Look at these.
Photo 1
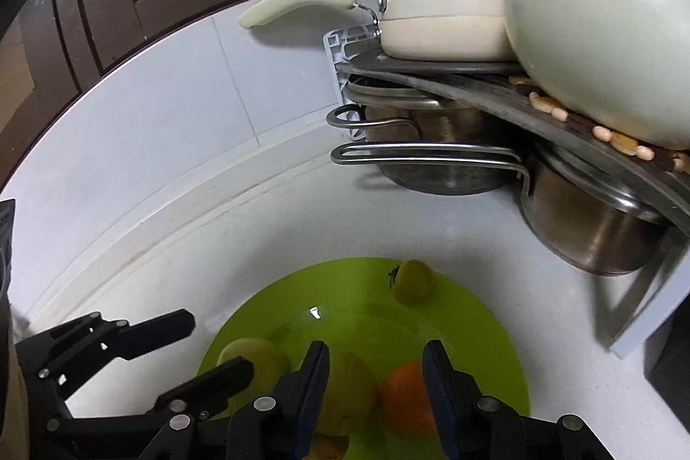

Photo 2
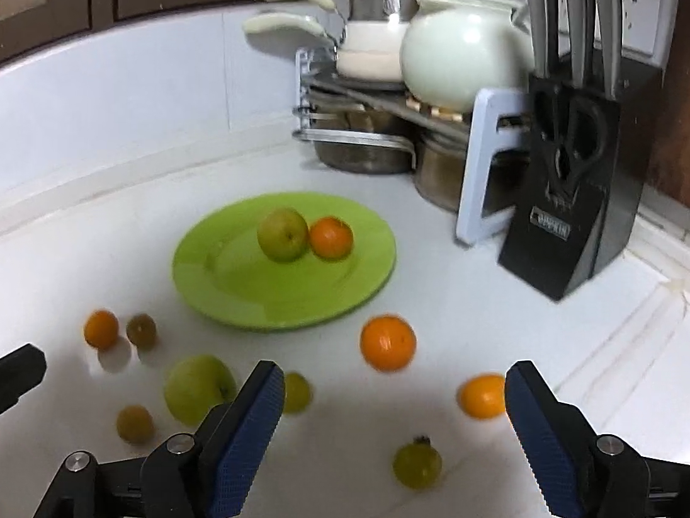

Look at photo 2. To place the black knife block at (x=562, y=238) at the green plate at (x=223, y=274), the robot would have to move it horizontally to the left in the image.
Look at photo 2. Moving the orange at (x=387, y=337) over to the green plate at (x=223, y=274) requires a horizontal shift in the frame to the left.
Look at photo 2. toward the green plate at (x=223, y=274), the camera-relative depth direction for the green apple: farther
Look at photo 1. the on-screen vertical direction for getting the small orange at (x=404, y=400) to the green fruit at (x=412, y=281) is up
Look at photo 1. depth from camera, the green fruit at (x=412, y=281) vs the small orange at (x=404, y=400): farther
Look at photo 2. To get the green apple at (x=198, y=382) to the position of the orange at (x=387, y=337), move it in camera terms 0.112 metres to the right, 0.021 metres up and 0.059 metres forward.
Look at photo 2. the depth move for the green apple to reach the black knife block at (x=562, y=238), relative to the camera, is farther
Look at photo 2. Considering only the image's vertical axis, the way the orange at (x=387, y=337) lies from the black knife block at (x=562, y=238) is down.
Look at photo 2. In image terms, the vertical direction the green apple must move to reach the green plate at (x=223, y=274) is up.
